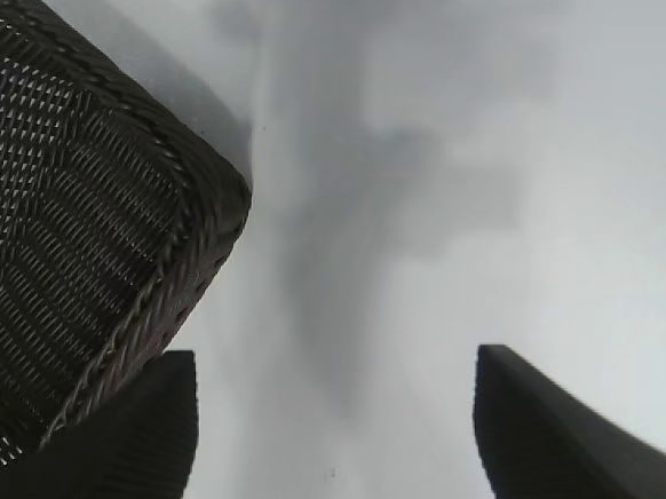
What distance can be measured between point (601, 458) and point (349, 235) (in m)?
0.225

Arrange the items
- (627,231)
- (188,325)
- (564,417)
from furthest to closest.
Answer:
(188,325) > (627,231) > (564,417)

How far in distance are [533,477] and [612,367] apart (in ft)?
0.604

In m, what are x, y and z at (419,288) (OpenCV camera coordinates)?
(0.042, 0.019, 0.286)

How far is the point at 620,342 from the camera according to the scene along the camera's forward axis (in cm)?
25.5

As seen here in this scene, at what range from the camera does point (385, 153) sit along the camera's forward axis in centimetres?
29.5

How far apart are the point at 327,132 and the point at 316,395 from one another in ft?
0.448

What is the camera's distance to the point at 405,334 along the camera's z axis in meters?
0.287

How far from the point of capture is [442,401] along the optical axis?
0.918ft

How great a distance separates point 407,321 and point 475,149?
89 millimetres

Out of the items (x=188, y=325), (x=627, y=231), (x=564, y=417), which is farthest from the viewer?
(x=188, y=325)

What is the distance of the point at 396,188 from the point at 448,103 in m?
0.048

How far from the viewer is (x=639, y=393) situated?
0.252 metres

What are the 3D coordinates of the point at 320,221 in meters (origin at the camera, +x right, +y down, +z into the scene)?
(-0.006, -0.015, 0.305)

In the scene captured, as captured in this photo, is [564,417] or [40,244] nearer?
[564,417]

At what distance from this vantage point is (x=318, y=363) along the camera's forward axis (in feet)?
0.991

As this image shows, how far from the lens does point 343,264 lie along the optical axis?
0.983 ft

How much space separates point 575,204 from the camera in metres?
0.264

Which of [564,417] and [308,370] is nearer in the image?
[564,417]

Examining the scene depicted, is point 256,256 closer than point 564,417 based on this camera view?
No

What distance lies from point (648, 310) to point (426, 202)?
4.17 inches

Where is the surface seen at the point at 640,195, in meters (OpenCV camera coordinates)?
(0.132, -0.023, 0.256)

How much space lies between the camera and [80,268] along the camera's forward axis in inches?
13.92
